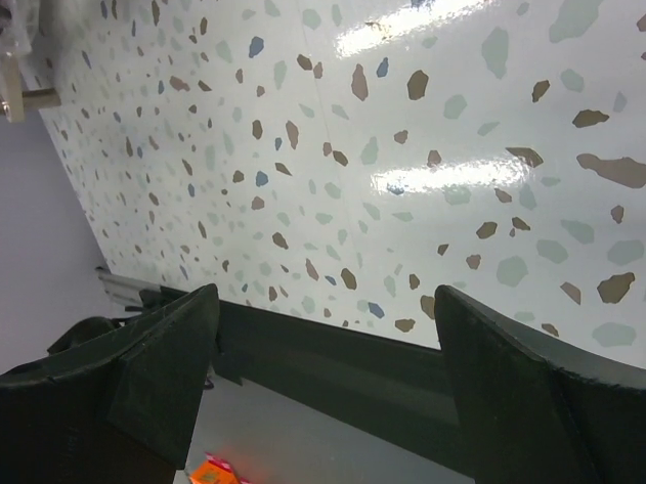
Okay, how far behind the surface at 374,333 does the surface at 284,370 sit? Round it. Reply in plain English.
=> The difference in camera distance, the surface at 284,370 minus the surface at 374,333, is 4 in.
Which one is less deep in the scene, the surface at 155,360 or the surface at 91,309? Reply in plain English.
=> Depth-wise, of the surface at 155,360 and the surface at 91,309, the nearer is the surface at 155,360.
Need depth of the surface at 405,62 from the camera. Round it. Reply in plain English.
=> The surface at 405,62 has a depth from the camera of 9 in.
Work out how far the surface at 284,370 is from the surface at 155,360. Round it. Reply in plain English.
=> Measured point to point, the surface at 284,370 and the surface at 155,360 are 14 in apart.
